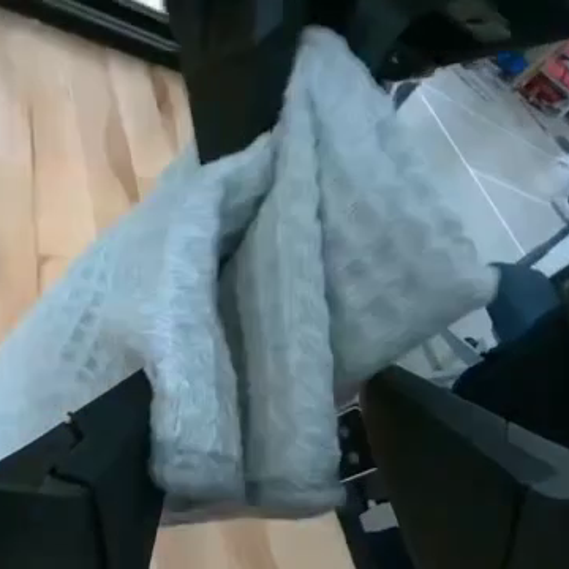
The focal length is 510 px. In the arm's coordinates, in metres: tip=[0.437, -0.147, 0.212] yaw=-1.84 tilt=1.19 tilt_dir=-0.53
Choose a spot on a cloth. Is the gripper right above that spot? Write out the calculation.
Cloth: at (288, 266)
Spot straight below the gripper: (271, 379)
Offset right in the image ≈ -0.015 m (measured in the arm's xy plane; from this camera angle, the point appears right of the landing spot)
Offset up in the image ≈ 0.004 m
Image right, in the arm's axes = (cos(yaw), sin(yaw)) = (cos(-1.84), sin(-1.84)) = (-0.266, -0.964)
Image up, in the arm's axes = (-sin(yaw), cos(yaw)) = (0.964, -0.266)
Move = offset right * image right + offset up * image up = -0.015 * (-0.266, -0.964) + 0.004 * (0.964, -0.266) = (0.008, 0.013) m
New position = tip + move = (0.437, -0.147) + (0.008, 0.013) = (0.445, -0.134) m
Distance to move = sqrt(0.008^2 + 0.013^2) = 0.015 m
Lined up (within 0.02 m)? 0.015 < 0.02, so yes
